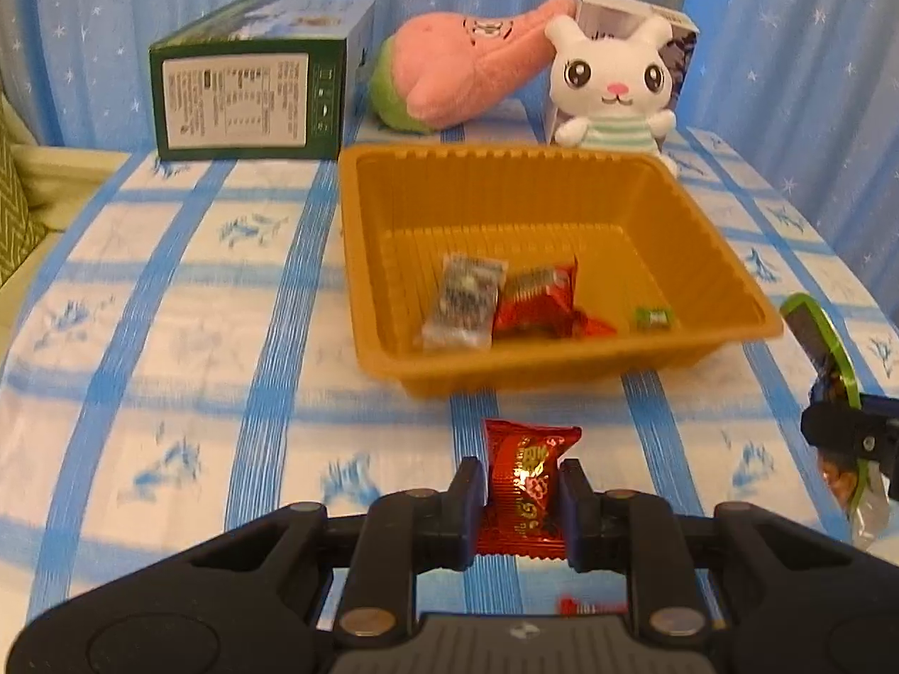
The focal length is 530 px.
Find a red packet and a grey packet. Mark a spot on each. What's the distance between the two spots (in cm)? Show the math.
Red packet: at (537, 304), depth ≈ 32.8 cm
Grey packet: at (462, 300), depth ≈ 33.7 cm
Difference in the image plane ≈ 4.8 cm
Depth difference = 33.7 − 32.8 = 0.9 cm
Distance = √(difference in the image plane² + depth difference²) = √(4.8² + 0.9²) = 4.9 cm
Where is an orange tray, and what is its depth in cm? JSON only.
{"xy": [721, 262], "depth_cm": 36.9}
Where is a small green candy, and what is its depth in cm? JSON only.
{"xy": [651, 317], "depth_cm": 37.7}
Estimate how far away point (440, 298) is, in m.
0.335
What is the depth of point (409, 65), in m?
0.483
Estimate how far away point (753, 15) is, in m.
0.643
